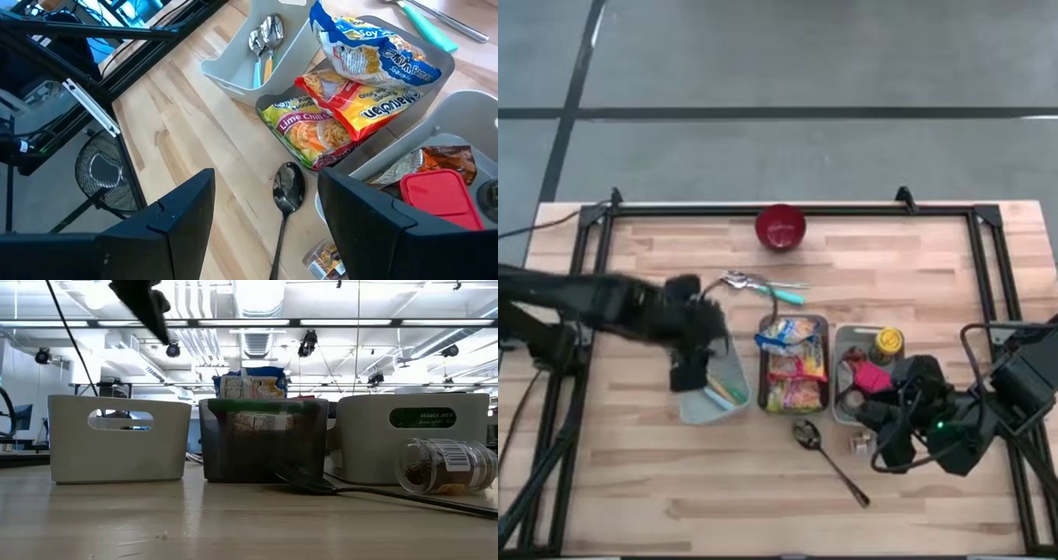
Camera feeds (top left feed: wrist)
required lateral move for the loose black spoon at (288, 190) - Right
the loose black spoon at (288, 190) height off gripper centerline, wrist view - 4.9 inches down
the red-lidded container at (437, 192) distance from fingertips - 7.4 inches
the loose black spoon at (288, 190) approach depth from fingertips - 7.5 inches
